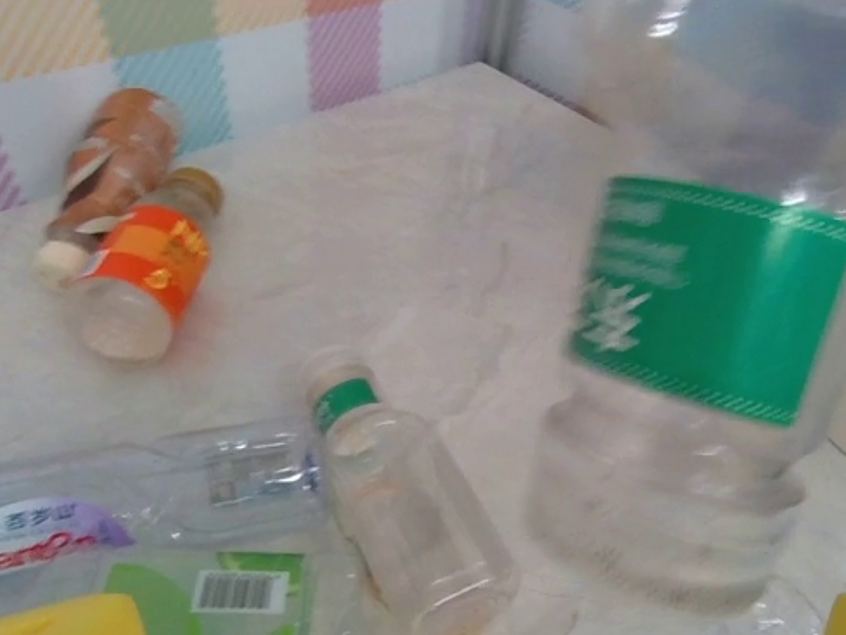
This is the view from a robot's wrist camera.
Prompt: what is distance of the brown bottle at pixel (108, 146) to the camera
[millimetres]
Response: 446 millimetres

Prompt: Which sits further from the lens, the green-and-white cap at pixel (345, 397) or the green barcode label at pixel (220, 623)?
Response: the green-and-white cap

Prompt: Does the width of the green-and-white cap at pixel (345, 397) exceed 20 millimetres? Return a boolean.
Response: true

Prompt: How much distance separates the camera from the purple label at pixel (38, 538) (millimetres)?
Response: 271 millimetres

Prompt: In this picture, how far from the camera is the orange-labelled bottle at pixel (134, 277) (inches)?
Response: 14.2 inches

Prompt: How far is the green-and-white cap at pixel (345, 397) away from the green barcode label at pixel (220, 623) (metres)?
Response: 0.127 metres

